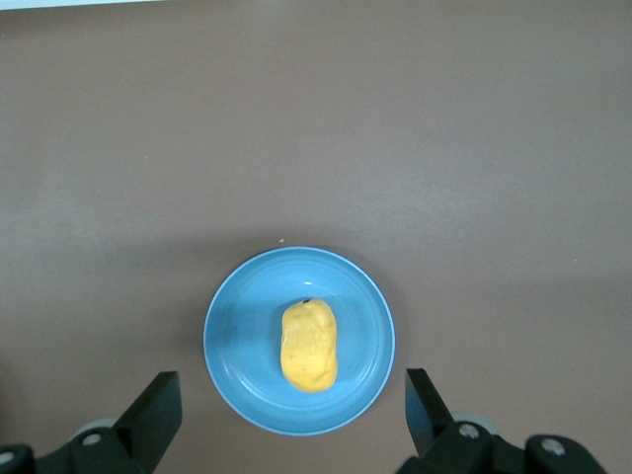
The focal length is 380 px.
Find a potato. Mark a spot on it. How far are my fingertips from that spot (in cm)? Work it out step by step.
Where the fingertips would meet: pixel (293, 377), depth ≈ 16.4 cm
Potato: pixel (309, 346), depth ≈ 36.5 cm
Forward = object depth - fingertip depth = 36.5 - 16.4 = 20.1 cm
Right of the fingertips ≈ 0.2 cm
Down from the fingertips ≈ 4.3 cm
Straight-line distance = sqrt(forward^2 + right^2 + down^2) = sqrt(20.1^2 + 0.2^2 + 4.3^2) = 20.6 cm
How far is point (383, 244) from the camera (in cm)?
41.0
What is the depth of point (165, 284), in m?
0.42
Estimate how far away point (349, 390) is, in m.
0.40
